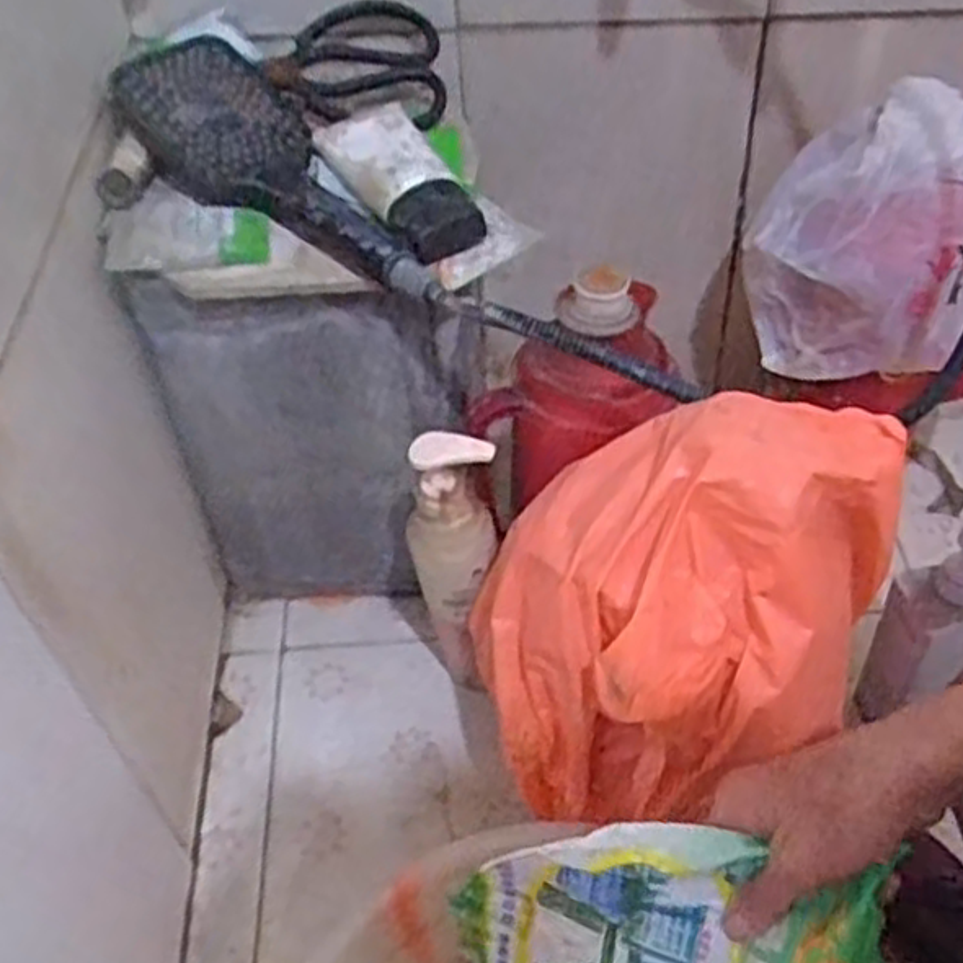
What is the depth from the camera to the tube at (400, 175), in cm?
73.0
